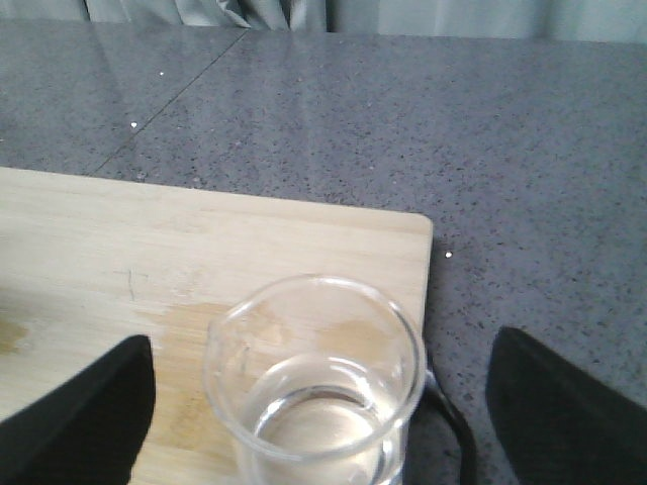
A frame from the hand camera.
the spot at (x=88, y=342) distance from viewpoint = 19.1 cm
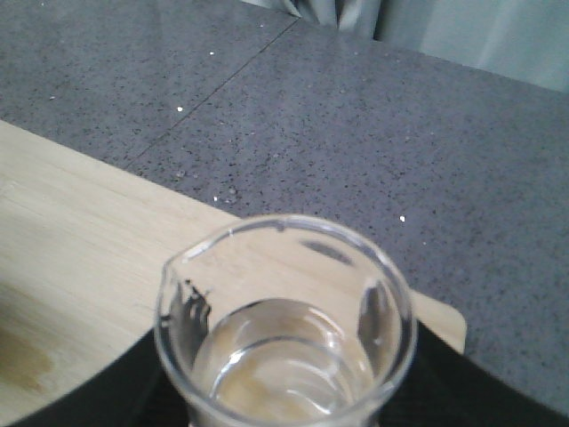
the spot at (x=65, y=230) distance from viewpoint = 21.8 cm
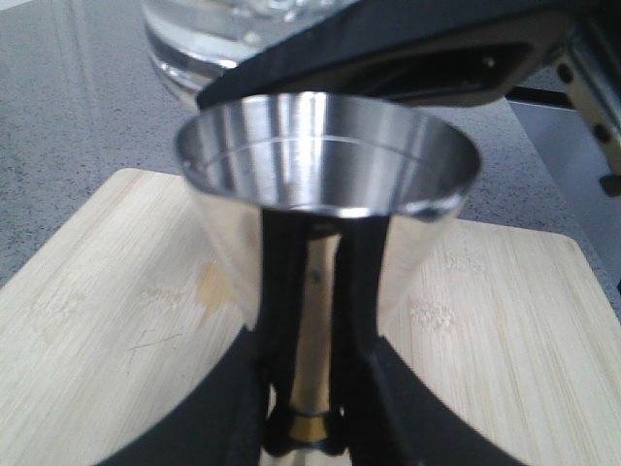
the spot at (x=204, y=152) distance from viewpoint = 8.0 cm
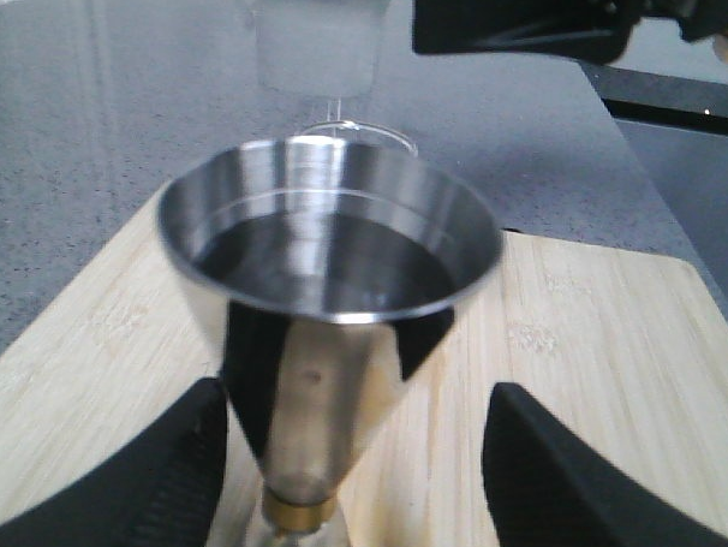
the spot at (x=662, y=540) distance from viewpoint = 6.8 cm
